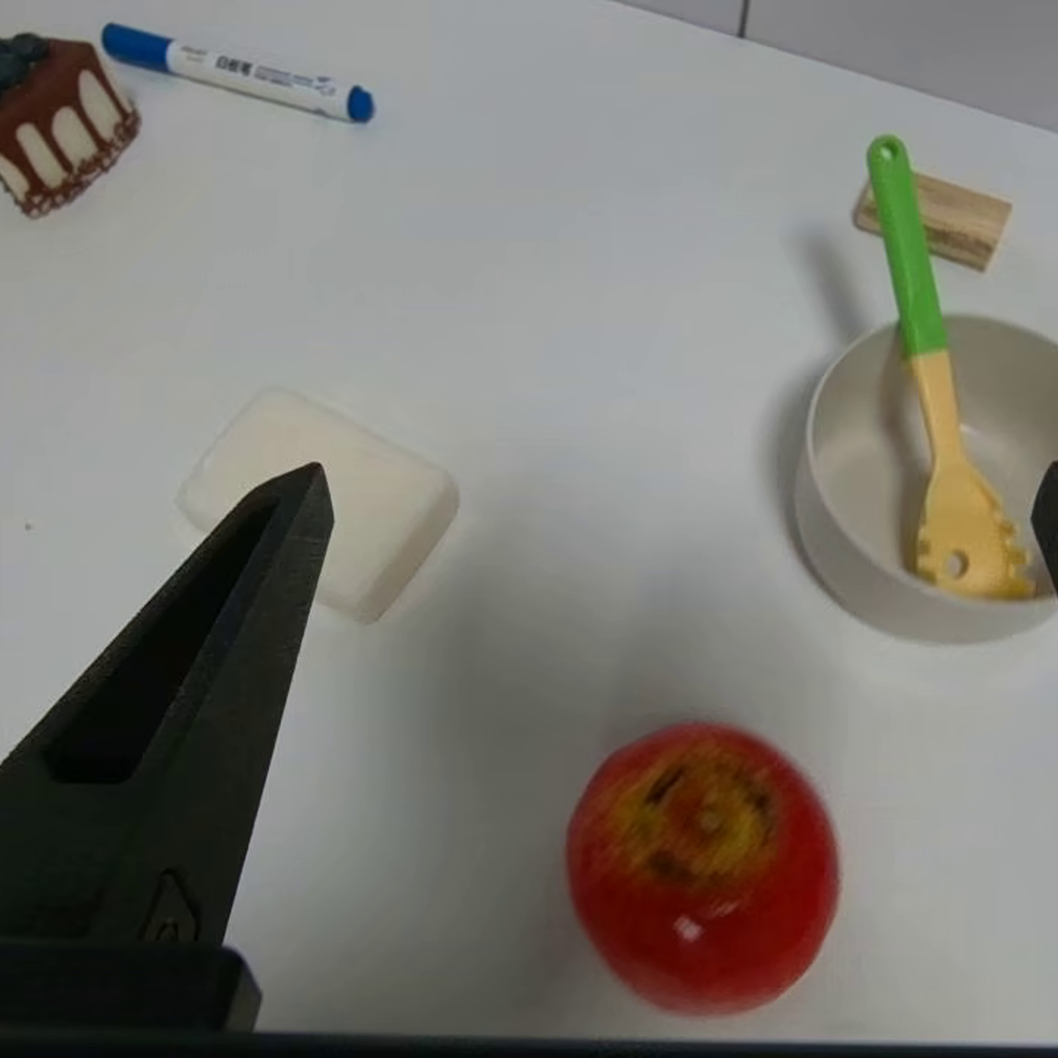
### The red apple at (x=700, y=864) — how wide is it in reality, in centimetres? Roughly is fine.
7

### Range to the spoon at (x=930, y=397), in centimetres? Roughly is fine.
35

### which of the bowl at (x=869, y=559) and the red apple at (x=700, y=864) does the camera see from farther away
bowl

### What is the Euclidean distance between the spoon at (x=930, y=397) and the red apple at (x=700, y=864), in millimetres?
195

